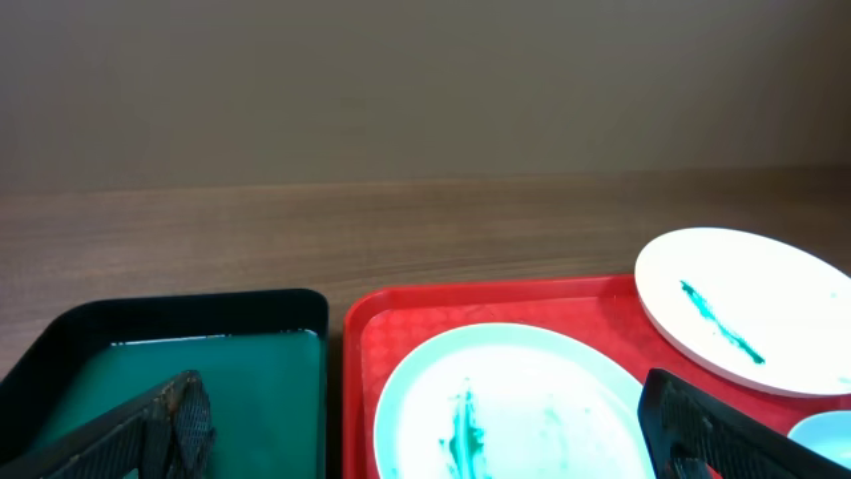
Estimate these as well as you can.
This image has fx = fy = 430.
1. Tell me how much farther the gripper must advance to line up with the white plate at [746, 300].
Roughly 26.1 centimeters.
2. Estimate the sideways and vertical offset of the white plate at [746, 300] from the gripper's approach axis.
The in-plane displacement from the gripper axis to the white plate at [746, 300] amounts to 29.7 centimeters to the right and 15.1 centimeters down.
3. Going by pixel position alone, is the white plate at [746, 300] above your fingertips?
Yes.
